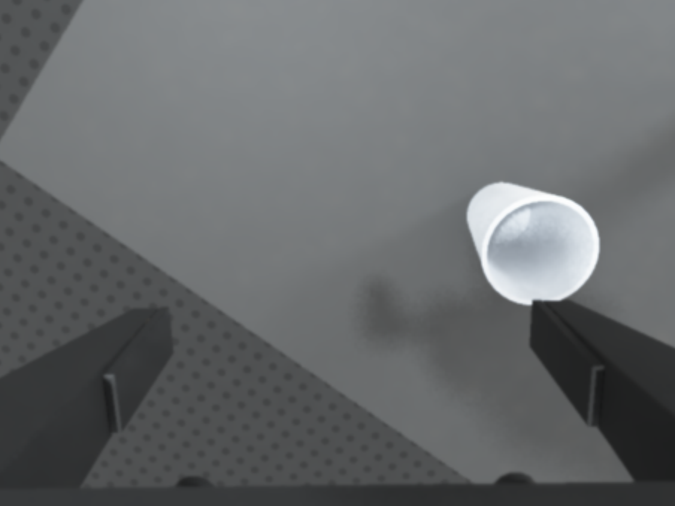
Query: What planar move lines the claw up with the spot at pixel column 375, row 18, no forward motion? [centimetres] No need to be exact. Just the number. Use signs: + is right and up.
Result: 3, 12
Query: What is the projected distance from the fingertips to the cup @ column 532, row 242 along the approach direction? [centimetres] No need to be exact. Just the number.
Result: 35
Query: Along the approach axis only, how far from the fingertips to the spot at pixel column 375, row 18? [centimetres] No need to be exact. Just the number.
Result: 37
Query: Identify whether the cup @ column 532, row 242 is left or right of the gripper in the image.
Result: right
